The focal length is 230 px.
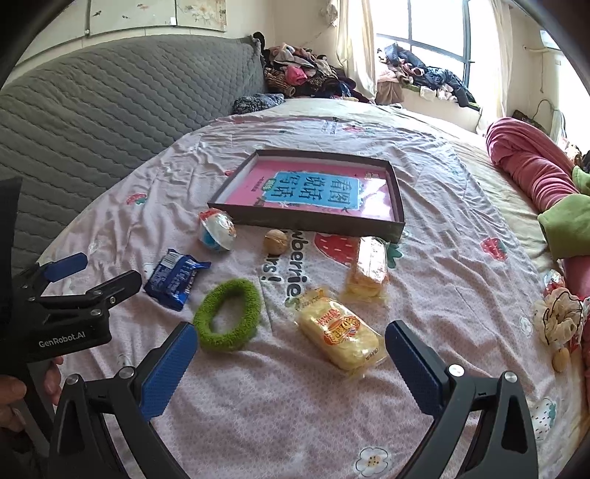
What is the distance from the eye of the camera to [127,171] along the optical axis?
0.574 m

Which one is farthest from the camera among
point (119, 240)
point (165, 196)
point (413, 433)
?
point (165, 196)

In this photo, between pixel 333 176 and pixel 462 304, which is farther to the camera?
pixel 333 176

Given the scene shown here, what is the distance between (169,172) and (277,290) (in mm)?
477

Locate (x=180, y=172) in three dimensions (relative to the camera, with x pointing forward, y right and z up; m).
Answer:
(0.502, -0.290, 0.220)

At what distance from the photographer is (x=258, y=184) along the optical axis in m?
0.424

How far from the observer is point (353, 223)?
0.989 ft

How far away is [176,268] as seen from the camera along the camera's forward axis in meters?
0.248

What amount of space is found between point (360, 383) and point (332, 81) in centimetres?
203.9

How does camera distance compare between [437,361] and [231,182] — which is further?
[231,182]

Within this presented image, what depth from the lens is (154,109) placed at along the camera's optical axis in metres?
0.612

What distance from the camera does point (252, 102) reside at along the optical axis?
3.437ft

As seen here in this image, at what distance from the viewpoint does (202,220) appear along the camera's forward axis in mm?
283

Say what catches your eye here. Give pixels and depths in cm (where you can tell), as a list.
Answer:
- walnut (276,241): 28.7 cm
- flowery scrunchie (556,316)
- red-white-blue egg-shaped packet (218,230): 28.0 cm
- blue snack pack (175,278): 24.0 cm
- green fuzzy ring (229,314)
- dark shallow tray (313,220): 31.4 cm

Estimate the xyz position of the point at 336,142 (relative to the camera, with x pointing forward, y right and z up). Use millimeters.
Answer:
(553, 118, 313)

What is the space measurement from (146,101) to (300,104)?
36.53 inches

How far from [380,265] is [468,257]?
0.171 meters

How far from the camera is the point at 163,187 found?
45.0 centimetres
